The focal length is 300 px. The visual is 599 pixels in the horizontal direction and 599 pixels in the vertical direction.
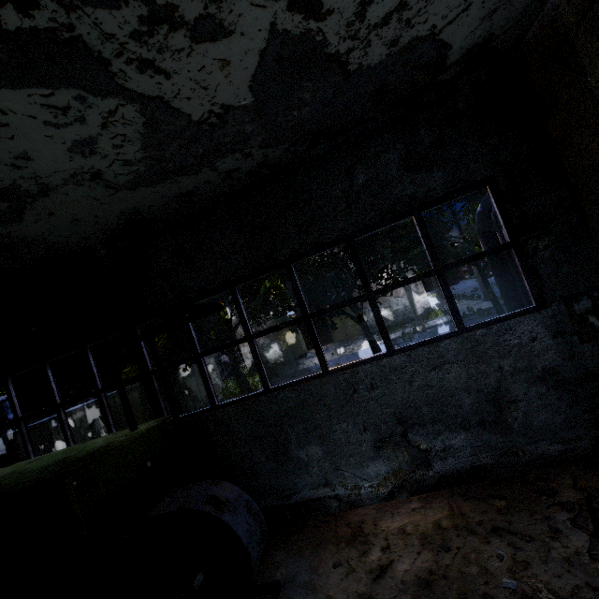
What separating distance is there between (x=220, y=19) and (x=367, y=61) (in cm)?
217

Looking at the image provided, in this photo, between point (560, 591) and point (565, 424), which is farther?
point (565, 424)

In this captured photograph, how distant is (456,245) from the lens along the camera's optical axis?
1126 cm

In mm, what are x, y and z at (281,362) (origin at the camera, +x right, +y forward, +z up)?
(-1813, 29750, -6275)

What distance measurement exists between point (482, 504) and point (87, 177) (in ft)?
26.4

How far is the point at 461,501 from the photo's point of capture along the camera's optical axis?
16.8 ft

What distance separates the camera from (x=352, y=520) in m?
5.58

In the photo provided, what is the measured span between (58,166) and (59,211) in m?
1.29

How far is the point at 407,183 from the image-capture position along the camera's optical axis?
553 cm

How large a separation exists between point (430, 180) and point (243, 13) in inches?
154

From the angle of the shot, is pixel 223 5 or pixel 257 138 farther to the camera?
pixel 257 138

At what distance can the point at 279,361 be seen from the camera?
29797 millimetres

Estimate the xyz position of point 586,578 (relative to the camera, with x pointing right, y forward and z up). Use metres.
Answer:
(3.27, 3.42, -3.19)

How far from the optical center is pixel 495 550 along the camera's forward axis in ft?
13.4

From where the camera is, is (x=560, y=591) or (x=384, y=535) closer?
(x=560, y=591)

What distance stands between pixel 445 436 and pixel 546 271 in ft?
11.1

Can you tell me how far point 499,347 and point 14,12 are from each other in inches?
282

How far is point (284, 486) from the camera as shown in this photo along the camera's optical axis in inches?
243

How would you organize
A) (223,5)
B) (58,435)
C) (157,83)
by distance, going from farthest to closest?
1. (58,435)
2. (157,83)
3. (223,5)

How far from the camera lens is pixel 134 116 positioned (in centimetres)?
367

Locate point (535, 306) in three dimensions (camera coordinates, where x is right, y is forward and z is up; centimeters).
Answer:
(409, 518, -12)

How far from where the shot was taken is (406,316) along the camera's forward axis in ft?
89.2

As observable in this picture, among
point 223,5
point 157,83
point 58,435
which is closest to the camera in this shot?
point 223,5
